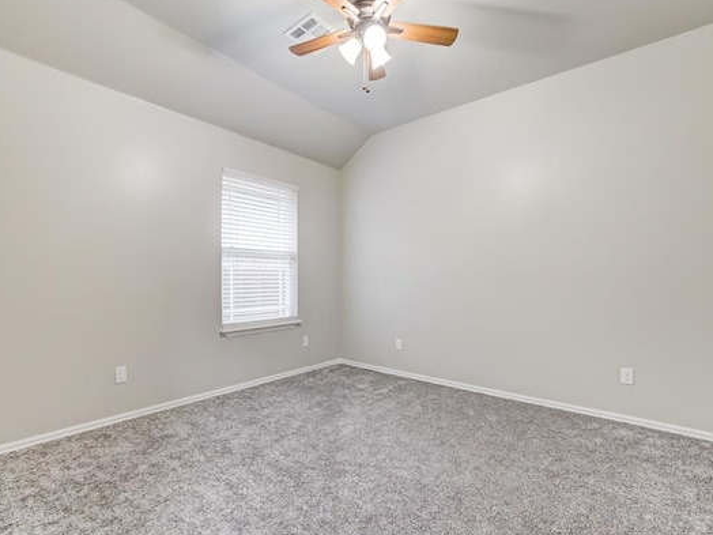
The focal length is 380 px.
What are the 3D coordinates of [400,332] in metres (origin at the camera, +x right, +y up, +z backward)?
(0.47, -0.69, -3.99)

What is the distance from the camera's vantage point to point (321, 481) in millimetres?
1926

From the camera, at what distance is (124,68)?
2606mm

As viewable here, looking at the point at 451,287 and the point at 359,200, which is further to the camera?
the point at 359,200

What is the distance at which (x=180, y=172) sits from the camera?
311cm

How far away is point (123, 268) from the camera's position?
2.76 meters

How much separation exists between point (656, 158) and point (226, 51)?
10.2 ft

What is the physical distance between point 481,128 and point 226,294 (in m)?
2.78

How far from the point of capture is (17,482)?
1.90 m

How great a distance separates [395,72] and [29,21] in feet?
7.72

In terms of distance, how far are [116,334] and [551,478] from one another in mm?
2925

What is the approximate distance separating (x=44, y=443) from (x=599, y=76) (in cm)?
455

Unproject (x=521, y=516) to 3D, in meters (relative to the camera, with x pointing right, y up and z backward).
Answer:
(0.72, -1.09, -1.65)

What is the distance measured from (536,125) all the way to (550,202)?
648mm

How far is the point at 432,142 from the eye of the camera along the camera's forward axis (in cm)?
378

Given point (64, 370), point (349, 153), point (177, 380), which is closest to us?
point (64, 370)

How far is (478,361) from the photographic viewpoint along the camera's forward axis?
345 cm

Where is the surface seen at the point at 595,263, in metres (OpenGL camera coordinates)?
(1.80, 0.03, -2.86)

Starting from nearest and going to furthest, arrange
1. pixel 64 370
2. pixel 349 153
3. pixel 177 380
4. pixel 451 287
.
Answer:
pixel 64 370, pixel 177 380, pixel 451 287, pixel 349 153

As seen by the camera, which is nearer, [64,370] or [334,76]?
[64,370]

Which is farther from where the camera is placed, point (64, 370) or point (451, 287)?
point (451, 287)

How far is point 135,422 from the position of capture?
2.68 metres

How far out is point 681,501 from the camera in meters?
1.76
